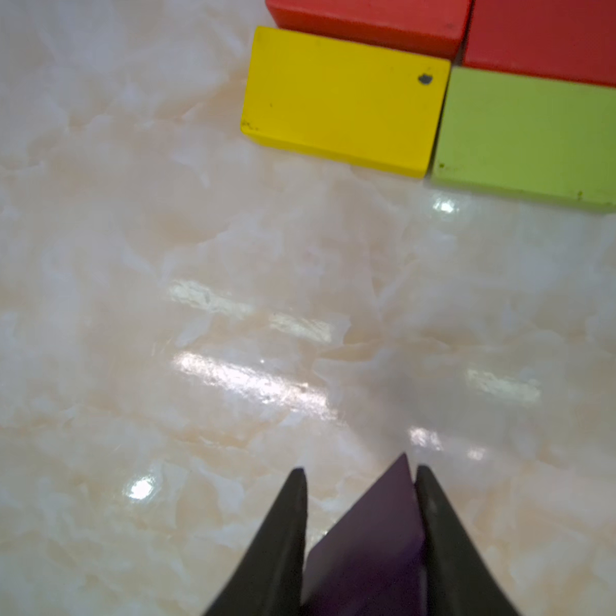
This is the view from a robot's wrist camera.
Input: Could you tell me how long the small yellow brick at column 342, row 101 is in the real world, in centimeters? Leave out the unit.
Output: 6.0
